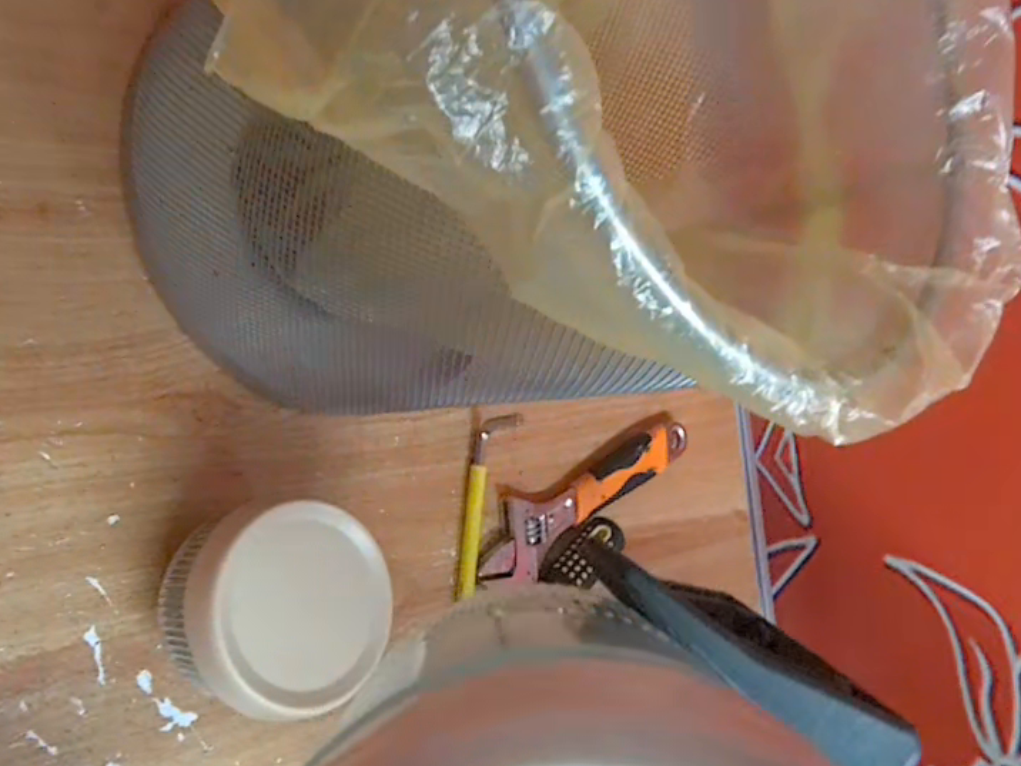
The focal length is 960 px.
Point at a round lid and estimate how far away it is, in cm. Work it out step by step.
Pixel: (294, 586)
Opposite edges: (186, 609), (392, 609)
Size in pixels = 392 - 186 = 206 px
Physical size: about 8.3 cm
Distance from the camera = focal length * physical size / size in pixels = 960 * 8.3 / 206 = 38.7 cm
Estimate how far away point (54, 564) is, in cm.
39.3
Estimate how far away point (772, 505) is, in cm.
84.2
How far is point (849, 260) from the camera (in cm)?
36.0
